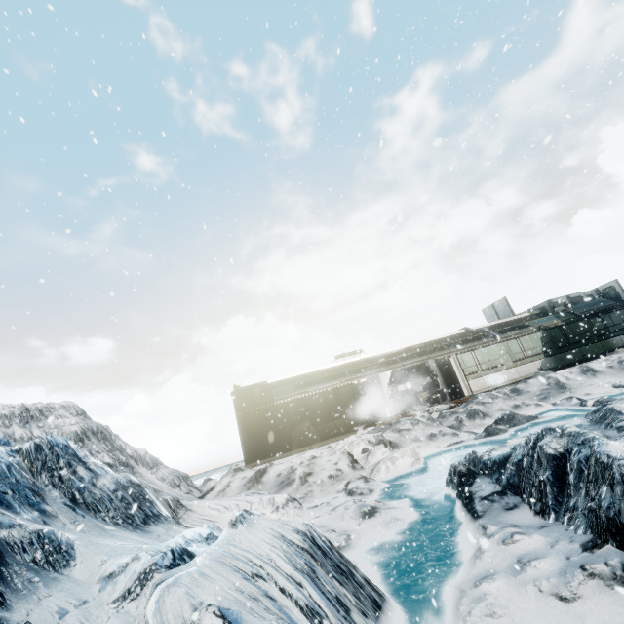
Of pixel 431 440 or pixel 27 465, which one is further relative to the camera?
pixel 431 440

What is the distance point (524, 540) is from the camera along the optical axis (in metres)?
4.45

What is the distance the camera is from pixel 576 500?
4.63m

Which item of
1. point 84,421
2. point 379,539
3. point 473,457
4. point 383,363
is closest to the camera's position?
point 379,539

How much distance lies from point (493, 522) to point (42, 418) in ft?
45.4

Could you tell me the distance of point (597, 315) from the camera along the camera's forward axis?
22.8m

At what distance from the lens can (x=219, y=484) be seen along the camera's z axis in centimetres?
1296

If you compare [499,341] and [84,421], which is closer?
[84,421]

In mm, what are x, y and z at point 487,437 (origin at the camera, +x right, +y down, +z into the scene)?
(6722, 4812, 11984)

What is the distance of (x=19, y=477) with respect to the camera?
666 centimetres

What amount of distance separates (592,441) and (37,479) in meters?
11.1

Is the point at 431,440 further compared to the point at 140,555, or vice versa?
the point at 431,440

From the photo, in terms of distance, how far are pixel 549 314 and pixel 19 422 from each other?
107 ft

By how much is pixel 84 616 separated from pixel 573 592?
589 cm

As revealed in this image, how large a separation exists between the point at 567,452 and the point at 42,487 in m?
10.5

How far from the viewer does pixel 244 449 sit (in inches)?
674

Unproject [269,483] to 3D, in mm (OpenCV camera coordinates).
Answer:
(-1657, 6684, 12188)

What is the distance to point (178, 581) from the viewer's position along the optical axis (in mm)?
3418

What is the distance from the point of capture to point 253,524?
4414 millimetres

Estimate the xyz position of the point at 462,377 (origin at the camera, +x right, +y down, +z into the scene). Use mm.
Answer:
(9717, 4245, 20125)

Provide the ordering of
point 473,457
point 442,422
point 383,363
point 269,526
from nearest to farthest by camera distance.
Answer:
point 269,526
point 473,457
point 442,422
point 383,363

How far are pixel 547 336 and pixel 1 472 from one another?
2750 cm

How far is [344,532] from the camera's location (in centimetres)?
669
